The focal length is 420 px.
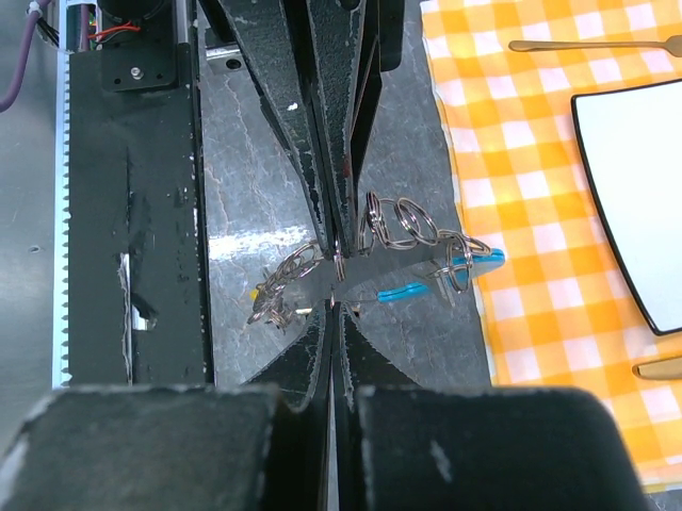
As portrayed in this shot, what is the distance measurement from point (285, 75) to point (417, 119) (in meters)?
0.294

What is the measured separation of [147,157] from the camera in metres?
0.382

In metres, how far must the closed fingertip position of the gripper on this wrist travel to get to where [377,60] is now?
0.098

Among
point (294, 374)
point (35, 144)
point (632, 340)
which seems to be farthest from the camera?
point (35, 144)

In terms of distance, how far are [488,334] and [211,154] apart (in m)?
0.292

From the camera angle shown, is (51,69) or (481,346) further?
(51,69)

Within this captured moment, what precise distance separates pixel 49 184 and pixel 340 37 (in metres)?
0.373

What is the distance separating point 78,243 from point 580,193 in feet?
1.468

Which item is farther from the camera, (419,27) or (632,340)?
(419,27)

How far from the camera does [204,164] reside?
1.257ft

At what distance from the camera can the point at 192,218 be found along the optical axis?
0.371 m

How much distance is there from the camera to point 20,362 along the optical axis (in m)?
0.346

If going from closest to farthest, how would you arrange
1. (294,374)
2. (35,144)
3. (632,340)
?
(294,374) → (632,340) → (35,144)

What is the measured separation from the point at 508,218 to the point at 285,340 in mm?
220

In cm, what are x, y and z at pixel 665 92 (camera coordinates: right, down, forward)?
(29.6, -14.9, 37.4)

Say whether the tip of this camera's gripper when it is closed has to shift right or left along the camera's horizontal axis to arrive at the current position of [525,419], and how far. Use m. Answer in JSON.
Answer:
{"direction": "right", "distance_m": 0.017}

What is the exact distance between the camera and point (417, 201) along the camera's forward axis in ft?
1.226

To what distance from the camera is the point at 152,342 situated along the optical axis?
0.348 m

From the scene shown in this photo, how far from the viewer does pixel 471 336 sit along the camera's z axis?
0.349 meters

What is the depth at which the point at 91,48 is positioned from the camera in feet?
1.346

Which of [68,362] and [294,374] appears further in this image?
[68,362]

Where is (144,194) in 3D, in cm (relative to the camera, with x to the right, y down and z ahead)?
(-17.6, -5.6, 37.5)

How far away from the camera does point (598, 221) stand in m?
0.362

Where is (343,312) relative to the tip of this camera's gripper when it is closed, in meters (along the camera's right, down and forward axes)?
(0.003, -0.002, -0.012)

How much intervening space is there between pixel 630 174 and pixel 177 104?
1.362 feet

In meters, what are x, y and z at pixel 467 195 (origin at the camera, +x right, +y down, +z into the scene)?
(0.114, -0.054, 0.369)

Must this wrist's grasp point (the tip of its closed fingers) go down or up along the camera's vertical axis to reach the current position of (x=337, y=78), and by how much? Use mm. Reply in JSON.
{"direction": "up", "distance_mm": 73}
